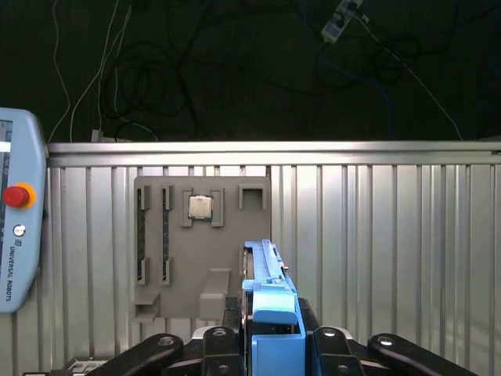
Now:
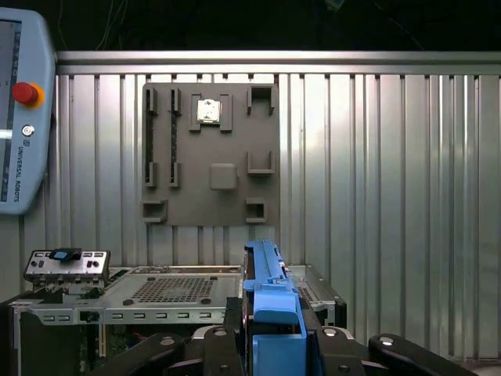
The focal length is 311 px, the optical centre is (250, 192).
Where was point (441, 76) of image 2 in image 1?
[433, 166]
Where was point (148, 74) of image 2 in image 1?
[139, 166]
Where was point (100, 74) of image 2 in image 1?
[91, 167]
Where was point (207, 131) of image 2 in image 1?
[198, 227]
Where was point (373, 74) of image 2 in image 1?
[366, 165]
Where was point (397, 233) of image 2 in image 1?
[388, 323]
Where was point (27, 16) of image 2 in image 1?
[17, 115]
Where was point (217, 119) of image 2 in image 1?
[208, 215]
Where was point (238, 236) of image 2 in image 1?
hidden
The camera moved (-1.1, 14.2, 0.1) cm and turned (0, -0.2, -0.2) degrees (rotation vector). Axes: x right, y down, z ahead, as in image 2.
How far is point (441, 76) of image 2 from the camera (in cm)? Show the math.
Match in image 1: (433, 166)
Lens distortion: small
Without the rotation = (433, 166) rotated by (0, 0.2, 0.2) degrees = (435, 167)
Shift in y = 167 - 76 = 91 px
Pixels from centre = 167 - 192 = -25 px
Depth = (focal length * move down - pixels from centre * move ahead) / shift = (311 * 14.2 - (-25) * 0.1) / 91 = (4416.2 - (-2.5)) / 91 = 4418.7 / 91 = 48.6 cm
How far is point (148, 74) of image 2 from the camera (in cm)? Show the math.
Match in image 1: (139, 166)
Lens distortion: small
Without the rotation = (139, 166) rotated by (0, 0.2, 0.2) degrees = (140, 166)
Shift in y = 166 - 74 = 92 px
Pixels from centre = 166 - 192 = -26 px
Depth = (focal length * move down - pixels from centre * move ahead) / shift = (311 * 14.2 - (-26) * 0.1) / 92 = (4416.2 - (-2.6)) / 92 = 4418.8 / 92 = 48.0 cm
